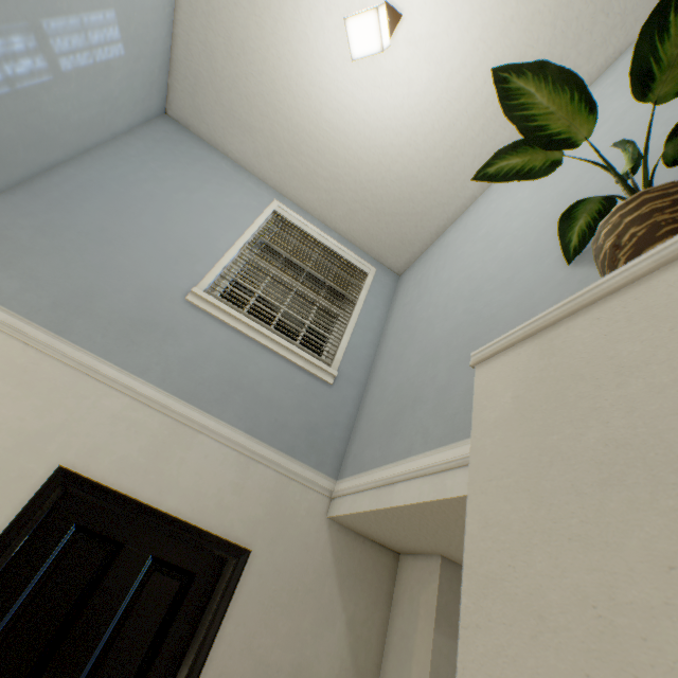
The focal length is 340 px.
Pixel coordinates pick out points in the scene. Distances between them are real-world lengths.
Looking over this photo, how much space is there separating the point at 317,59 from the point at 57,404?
9.92 feet

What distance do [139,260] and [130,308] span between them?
431 mm

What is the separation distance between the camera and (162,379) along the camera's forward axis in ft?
7.20

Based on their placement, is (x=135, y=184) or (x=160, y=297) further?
(x=135, y=184)

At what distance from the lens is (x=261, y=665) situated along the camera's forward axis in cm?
176

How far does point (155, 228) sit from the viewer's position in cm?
270

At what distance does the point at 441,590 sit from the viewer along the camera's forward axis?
1.98 m

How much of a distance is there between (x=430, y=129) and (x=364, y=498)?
9.31ft

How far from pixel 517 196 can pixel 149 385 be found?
2.78 meters

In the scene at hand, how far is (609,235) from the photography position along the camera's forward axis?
0.81m

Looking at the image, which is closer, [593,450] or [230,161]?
[593,450]

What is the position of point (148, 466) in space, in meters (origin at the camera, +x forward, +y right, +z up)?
(1.94, -1.09, -0.73)

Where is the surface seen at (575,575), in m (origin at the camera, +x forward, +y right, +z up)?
(0.48, 0.34, -0.34)

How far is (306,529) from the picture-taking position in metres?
2.18

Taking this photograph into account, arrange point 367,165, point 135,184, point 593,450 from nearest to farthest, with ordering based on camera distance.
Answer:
point 593,450, point 135,184, point 367,165

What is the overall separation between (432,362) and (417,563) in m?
1.31

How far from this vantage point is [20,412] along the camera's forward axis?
179 cm

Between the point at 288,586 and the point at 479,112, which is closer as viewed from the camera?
the point at 288,586

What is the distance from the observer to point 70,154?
8.52 feet

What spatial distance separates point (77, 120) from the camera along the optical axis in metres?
2.48

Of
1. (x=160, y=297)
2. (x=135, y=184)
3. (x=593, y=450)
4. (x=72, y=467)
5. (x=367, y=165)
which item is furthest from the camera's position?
(x=367, y=165)

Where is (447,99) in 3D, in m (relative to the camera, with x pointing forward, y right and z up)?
(2.61, 0.84, 1.85)

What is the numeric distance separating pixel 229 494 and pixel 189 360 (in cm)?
92
